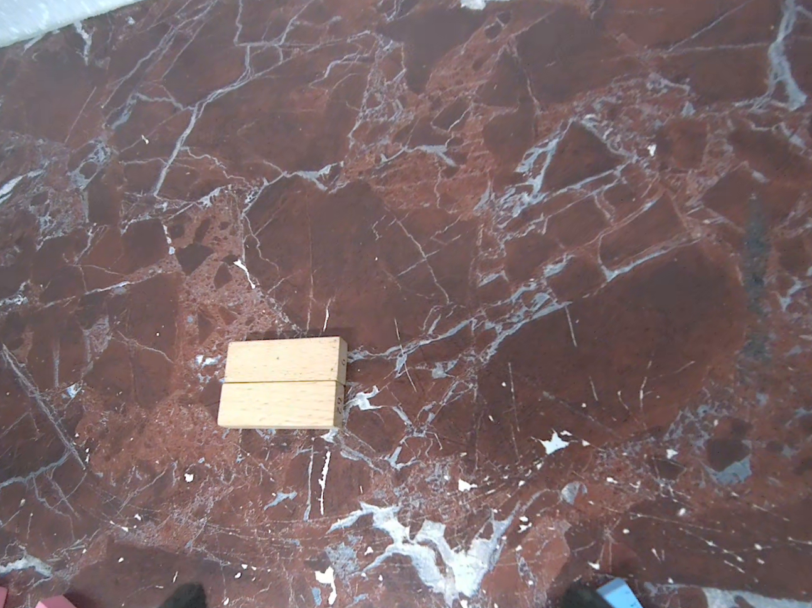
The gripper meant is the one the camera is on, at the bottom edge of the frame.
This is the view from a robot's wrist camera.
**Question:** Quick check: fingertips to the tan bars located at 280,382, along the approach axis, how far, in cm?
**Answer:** 15.9

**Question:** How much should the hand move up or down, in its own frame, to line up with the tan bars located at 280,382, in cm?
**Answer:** 3.6 down

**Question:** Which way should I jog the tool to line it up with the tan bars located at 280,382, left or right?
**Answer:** left

